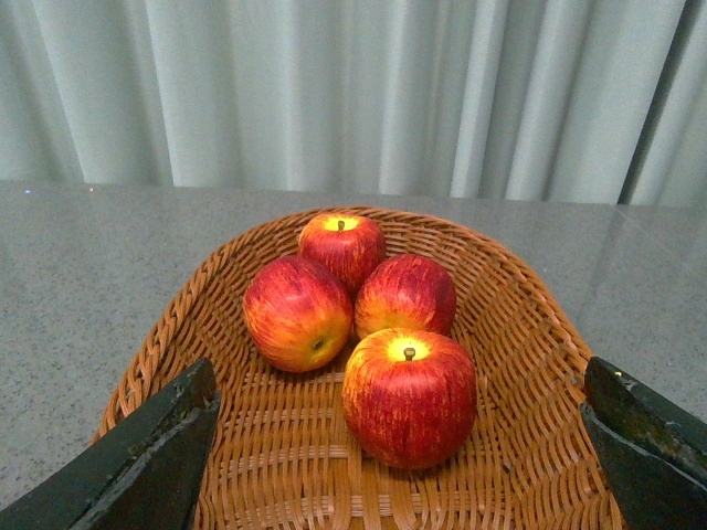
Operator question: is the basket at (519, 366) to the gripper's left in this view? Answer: no
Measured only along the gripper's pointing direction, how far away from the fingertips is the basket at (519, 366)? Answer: roughly 12.7 centimetres
